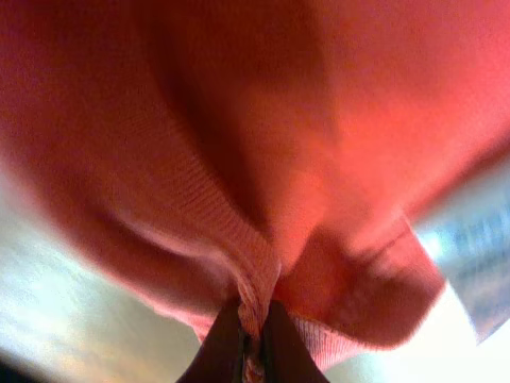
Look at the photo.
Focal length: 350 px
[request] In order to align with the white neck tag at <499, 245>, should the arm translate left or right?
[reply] Right.
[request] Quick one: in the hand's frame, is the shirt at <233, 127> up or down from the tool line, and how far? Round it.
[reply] Up by 0.04 metres.
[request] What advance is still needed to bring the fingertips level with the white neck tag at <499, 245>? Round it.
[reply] About 0.03 metres.
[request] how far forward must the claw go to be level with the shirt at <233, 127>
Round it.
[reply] About 0.05 metres.
